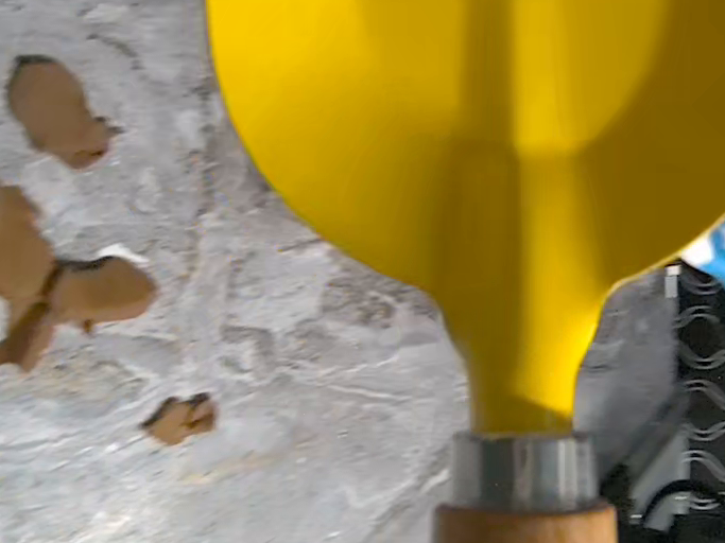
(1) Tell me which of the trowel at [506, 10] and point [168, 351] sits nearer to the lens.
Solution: the trowel at [506, 10]
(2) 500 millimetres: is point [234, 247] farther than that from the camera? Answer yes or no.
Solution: no
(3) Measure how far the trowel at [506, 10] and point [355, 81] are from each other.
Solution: 21 millimetres
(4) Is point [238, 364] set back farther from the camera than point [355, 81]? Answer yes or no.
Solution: yes
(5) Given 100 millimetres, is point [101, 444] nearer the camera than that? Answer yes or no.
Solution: no
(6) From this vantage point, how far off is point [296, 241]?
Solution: 312 millimetres
